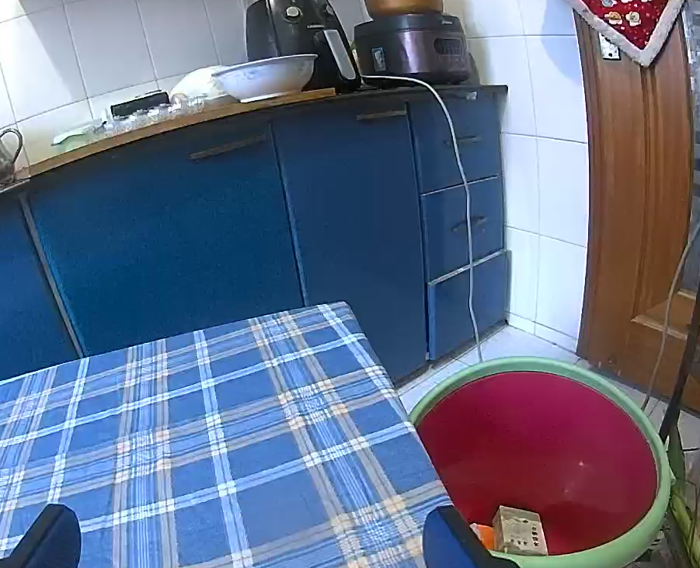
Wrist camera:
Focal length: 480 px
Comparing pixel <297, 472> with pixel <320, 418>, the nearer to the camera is pixel <297, 472>.
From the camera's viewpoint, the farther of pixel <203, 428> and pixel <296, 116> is pixel <296, 116>.
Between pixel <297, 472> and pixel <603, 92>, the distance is 114.3cm.
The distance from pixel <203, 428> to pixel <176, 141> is 55.5cm.
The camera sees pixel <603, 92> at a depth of 99.7cm.
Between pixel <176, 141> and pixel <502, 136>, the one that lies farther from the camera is pixel <502, 136>.
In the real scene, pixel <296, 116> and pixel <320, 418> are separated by 68.6cm, point to point.
